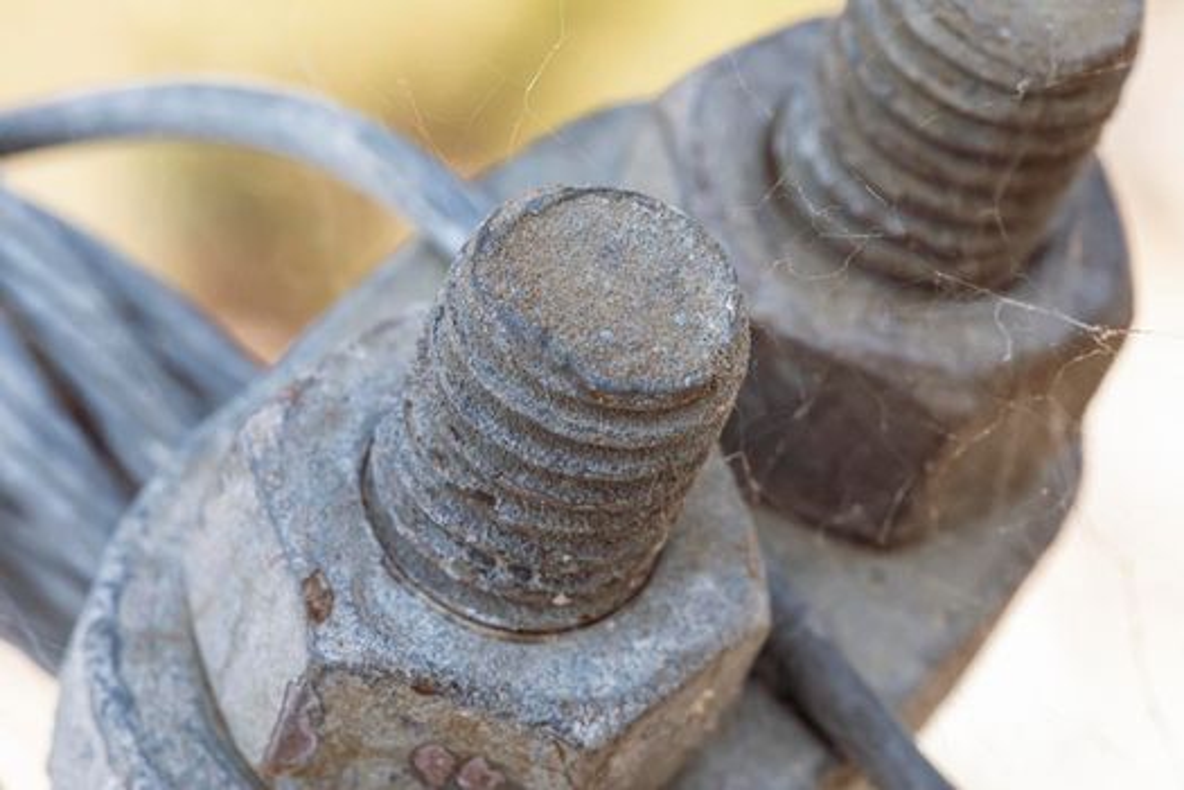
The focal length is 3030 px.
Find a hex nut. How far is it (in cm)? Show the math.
Pixel: (882, 344)
Opposite edges: (661, 109), (1031, 475)
Size in the image = sqrt((1031 - 661)^2 + (475 - 109)^2) = 520 px
Real size ≈ 2.8 cm
Distance from the camera = focal length * real size / size in the image = 3030 * 2.8 / 520 = 16.3 cm
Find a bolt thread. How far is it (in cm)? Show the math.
Pixel: (558, 411)
Opposite edges: (463, 610), (657, 204)
Size in the image = sqrt((657 - 463)^2 + (610 - 204)^2) = 450 px
Real size ≈ 1.9 cm
Distance from the camera = focal length * real size / size in the image = 3030 * 1.9 / 450 = 12.8 cm
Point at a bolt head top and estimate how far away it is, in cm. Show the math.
Pixel: (612, 294)
Opposite edges: (476, 235), (745, 355)
Size in the image = sqrt((745 - 476)^2 + (355 - 235)^2) = 295 px
Real size ≈ 1.2 cm
Distance from the camera = focal length * real size / size in the image = 3030 * 1.2 / 295 = 12.3 cm
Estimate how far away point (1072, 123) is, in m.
0.154
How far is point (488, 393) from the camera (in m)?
0.127
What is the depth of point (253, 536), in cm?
14.3
